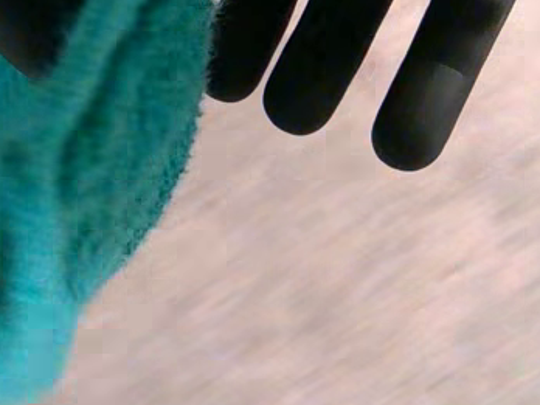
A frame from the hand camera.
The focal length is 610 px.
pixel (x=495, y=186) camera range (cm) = 58.1
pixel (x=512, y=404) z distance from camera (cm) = 57.5
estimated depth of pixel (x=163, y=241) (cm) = 52.3
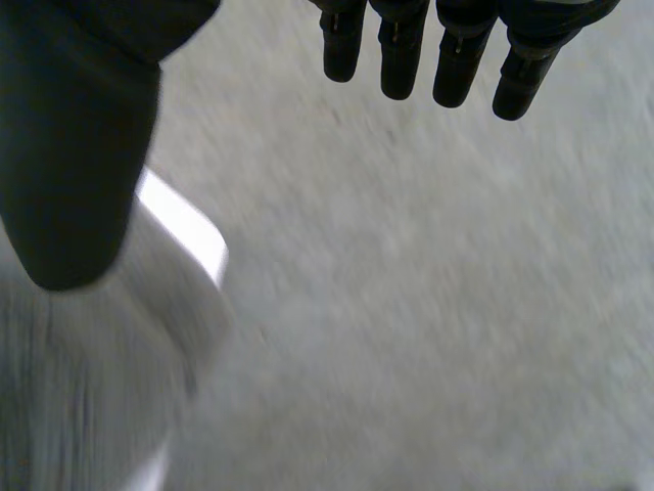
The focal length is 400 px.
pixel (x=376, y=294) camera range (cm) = 60.4
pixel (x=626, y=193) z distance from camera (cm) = 58.4
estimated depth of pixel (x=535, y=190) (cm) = 56.7
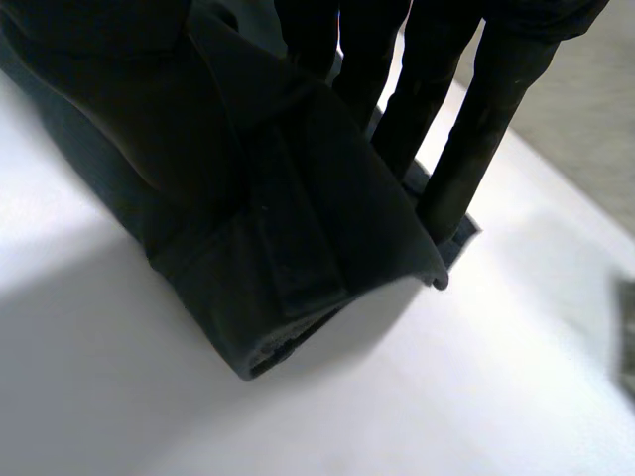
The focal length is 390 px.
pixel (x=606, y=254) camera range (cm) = 42.4
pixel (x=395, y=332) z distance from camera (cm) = 17.5
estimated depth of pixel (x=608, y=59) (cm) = 50.2
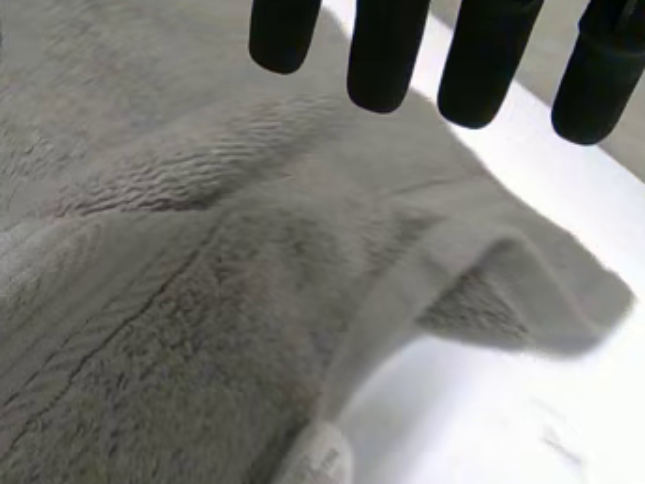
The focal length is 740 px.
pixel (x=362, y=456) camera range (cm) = 21.7
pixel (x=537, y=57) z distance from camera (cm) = 61.8
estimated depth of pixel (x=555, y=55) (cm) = 61.1
